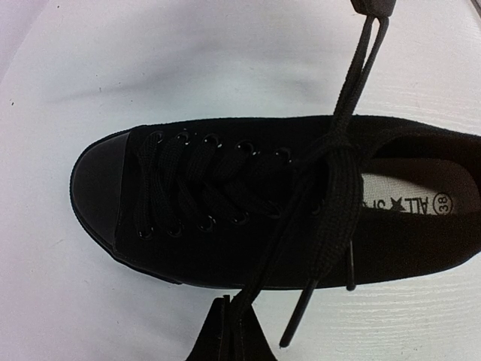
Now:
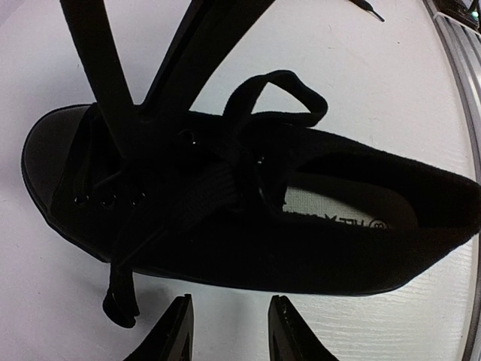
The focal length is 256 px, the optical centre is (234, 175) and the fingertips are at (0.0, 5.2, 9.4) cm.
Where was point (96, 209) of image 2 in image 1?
[164, 239]
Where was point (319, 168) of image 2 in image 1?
[381, 152]
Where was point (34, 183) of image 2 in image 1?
[92, 223]
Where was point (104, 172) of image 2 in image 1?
[165, 202]
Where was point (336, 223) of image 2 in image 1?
[414, 215]
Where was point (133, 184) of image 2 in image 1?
[197, 209]
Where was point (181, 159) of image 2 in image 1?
[247, 175]
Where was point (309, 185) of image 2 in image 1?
[373, 170]
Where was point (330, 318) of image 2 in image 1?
[405, 296]
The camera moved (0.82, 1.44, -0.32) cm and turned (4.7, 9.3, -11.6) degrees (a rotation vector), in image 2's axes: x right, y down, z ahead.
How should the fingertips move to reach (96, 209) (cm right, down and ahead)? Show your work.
Same point in image 1: (164, 239)
Lens distortion: large, but it mostly cancels out here
With the camera's turn undone = (164, 239) rotated by (-4.7, -9.3, 11.6) degrees = (100, 245)
Disparity in y = 245 - 209 = 36 px
Pixels from centre = 245 - 175 = 70 px
Depth = (focal length * move down - pixels from centre * move ahead) / disparity = (256 * 1.44 - 70 * (-0.32)) / 36 = (368.64 - (-22.4)) / 36 = 391.04 / 36 = 10.9 cm
Right of the camera: about -6.5 cm
Down from the camera: about 1.6 cm
From the fingertips = (right, down, depth) - fingertips = (-6.5, 1.6, 10.9) - (0.0, 5.2, 9.4) = (-6.5, -3.6, 1.5) cm
Is that point where the fingertips would close? no
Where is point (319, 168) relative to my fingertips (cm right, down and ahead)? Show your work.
Same point in image 1: (381, 152)
Lens distortion: large, but it mostly cancels out here
With the camera's turn undone = (381, 152) rotated by (-4.7, -9.3, 11.6) degrees = (330, 198)
Disparity in y = 198 - 168 = 30 px
Pixels from centre = 198 - 175 = 23 px
Depth = (focal length * move down - pixels from centre * move ahead) / disparity = (256 * 1.44 - 23 * (-0.32)) / 30 = (368.64 - (-7.36)) / 30 = 376 / 30 = 12.5 cm
Right of the camera: about 4.3 cm
Down from the camera: about -0.4 cm
From the fingertips = (right, down, depth) - fingertips = (4.3, -0.4, 12.5) - (0.0, 5.2, 9.4) = (4.3, -5.6, 3.1) cm
Is that point where the fingertips would close? no
